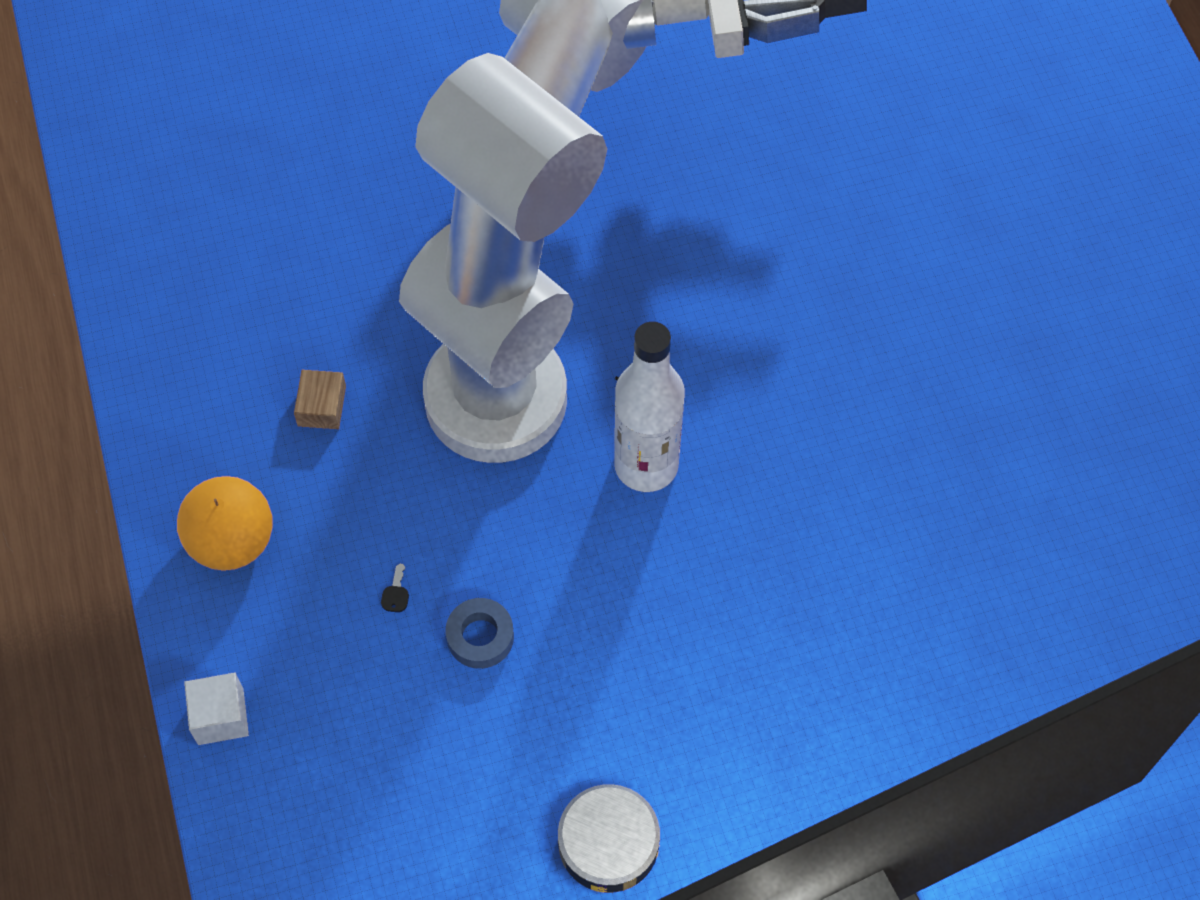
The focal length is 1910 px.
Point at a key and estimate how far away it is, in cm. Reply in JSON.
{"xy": [395, 593], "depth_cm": 171.1}
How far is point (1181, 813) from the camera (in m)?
1.62
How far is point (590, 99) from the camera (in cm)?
196.4
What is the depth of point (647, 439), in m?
1.67
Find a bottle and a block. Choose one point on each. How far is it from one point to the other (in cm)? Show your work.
Bottle: at (648, 413), depth ≈ 163.1 cm
Block: at (320, 399), depth ≈ 177.2 cm
Gap in the image plane ≈ 30.2 cm
Depth gap = 177.2 - 163.1 = 14.1 cm
Straight-line distance = sqrt(gap in the image plane^2 + depth gap^2) = sqrt(30.2^2 + 14.1^2) = 33.3 cm
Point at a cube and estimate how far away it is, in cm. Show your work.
Pixel: (216, 708)
Opposite edges: (211, 677), (221, 740)
Apparent size = sqrt((221 - 211)^2 + (740 - 677)^2) = 64 px
Real size ≈ 5.6 cm
Depth = focal length * real size / apparent size = 1910 * 5.6 / 64 = 167.1 cm
